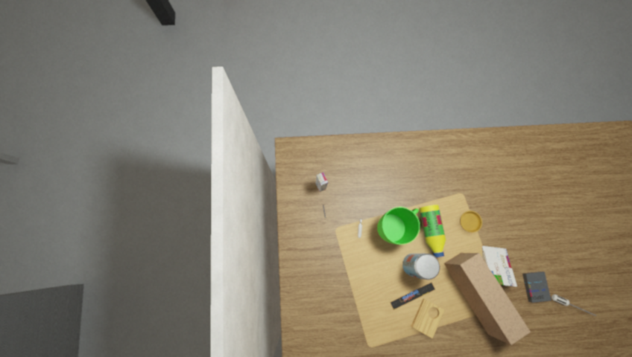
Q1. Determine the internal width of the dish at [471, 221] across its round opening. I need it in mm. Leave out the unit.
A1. 59

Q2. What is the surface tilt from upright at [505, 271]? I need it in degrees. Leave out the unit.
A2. 63

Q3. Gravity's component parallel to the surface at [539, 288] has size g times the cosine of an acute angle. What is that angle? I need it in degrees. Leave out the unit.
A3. 90

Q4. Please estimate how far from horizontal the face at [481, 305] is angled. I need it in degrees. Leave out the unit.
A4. 90

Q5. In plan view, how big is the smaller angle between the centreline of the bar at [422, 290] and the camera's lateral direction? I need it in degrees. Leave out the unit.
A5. 24

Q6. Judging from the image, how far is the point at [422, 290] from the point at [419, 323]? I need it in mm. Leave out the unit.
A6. 90

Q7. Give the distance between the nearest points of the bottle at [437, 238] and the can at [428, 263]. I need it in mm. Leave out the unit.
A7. 23

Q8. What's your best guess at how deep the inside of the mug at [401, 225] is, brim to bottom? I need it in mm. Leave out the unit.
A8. 109

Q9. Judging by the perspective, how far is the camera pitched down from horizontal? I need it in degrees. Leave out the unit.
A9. 78

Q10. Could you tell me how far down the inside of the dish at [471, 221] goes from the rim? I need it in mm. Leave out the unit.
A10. 10

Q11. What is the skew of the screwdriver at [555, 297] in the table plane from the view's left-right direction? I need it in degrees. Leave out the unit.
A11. 24

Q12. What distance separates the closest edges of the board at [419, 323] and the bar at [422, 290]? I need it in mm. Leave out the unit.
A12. 7

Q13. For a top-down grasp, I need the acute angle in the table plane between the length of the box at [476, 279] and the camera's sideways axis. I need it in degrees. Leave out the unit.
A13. 60

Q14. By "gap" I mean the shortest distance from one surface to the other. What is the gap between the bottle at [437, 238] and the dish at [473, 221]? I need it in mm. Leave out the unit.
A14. 63

